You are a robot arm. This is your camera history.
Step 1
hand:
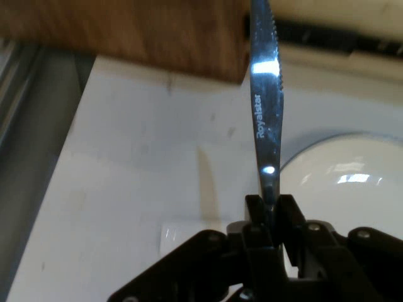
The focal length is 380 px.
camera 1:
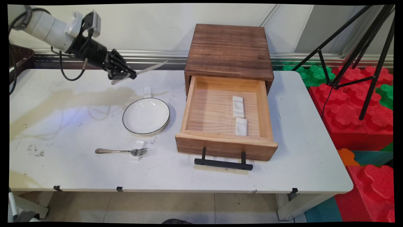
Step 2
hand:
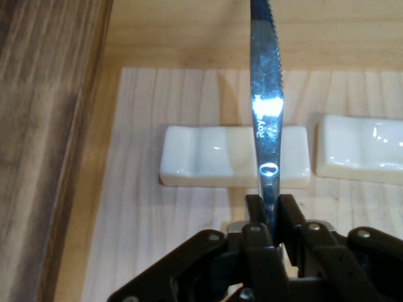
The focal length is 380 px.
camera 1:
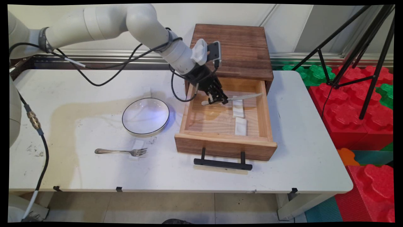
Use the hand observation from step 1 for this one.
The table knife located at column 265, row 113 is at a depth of 6.8 in.
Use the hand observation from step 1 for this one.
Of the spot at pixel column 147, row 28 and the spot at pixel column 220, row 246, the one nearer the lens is the spot at pixel column 220, row 246.
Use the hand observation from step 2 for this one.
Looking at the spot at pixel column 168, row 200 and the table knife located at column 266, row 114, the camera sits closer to the table knife located at column 266, row 114.
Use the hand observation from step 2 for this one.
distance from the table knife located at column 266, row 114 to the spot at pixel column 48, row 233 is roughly 4.3 in
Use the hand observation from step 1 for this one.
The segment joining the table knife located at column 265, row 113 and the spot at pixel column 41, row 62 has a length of 16.0 in.
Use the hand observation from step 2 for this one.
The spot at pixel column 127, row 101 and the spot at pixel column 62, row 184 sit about 6.0 in from each other.
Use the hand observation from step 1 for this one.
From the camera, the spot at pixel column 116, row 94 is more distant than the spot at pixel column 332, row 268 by 13.6 in.
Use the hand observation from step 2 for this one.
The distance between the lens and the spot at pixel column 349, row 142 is 10.6 in.
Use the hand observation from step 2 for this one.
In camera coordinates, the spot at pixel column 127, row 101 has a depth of 12.6 in.
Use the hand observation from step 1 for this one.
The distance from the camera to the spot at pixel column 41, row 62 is 19.3 in.
